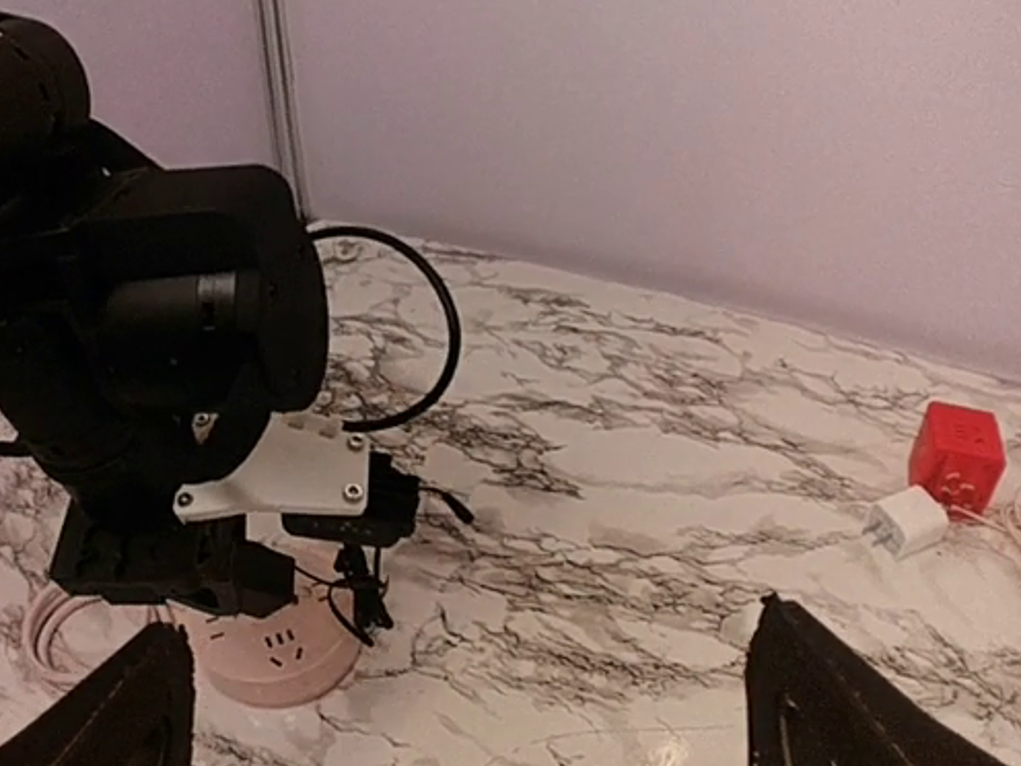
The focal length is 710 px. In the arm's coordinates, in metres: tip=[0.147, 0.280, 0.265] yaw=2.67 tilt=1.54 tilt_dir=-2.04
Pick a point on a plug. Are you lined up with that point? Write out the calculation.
Plug: pixel (908, 521)
Spot straight below the gripper: below the image
Offset right in the image ≈ 0.285 m
Offset up in the image ≈ 0.215 m
Image right, in the arm's axes = (cos(yaw), sin(yaw)) = (cos(2.67), sin(2.67)) = (-0.891, 0.454)
Image up, in the arm's axes = (-sin(yaw), cos(yaw)) = (-0.454, -0.891)
Move = offset right × image right + offset up × image up = 0.285 × (-0.891, 0.454) + 0.215 × (-0.454, -0.891) = (-0.352, -0.062) m
Target = tip + move = (0.147, 0.280) + (-0.352, -0.062) = (-0.205, 0.218) m
Distance to move = √((-0.352)² + (-0.062)²) = 0.357 m
Lined up (within 0.02 m)? 0.357 ≥ 0.02, so no
